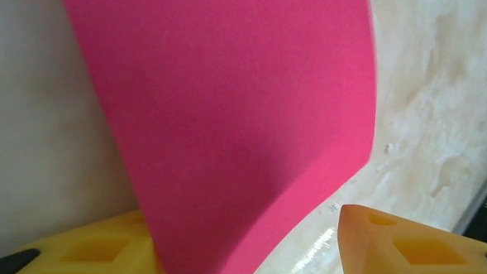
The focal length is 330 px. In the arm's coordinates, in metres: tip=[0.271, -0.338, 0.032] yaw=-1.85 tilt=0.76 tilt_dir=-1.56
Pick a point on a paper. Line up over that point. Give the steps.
Paper: at (231, 64)
Where the gripper would land: (242, 205)
Error right in the picture ≈ -0.001 m
Error up in the picture ≈ 0.042 m
Picture right, in the arm's axes = (cos(yaw), sin(yaw)) = (cos(-1.85), sin(-1.85)) = (-0.276, -0.961)
Picture up, in the arm's axes = (-sin(yaw), cos(yaw)) = (0.961, -0.276)
Move = error right × picture right + error up × picture up = -0.001 × (-0.276, -0.961) + 0.042 × (0.961, -0.276) = (0.041, -0.011) m
New position = tip + move = (0.271, -0.338) + (0.041, -0.011) = (0.312, -0.349) m
Length of the move = √(0.041² + (-0.011)²) = 0.042 m
Lined up to begin with (within 0.02 m)? 0.042 ≥ 0.02, so no
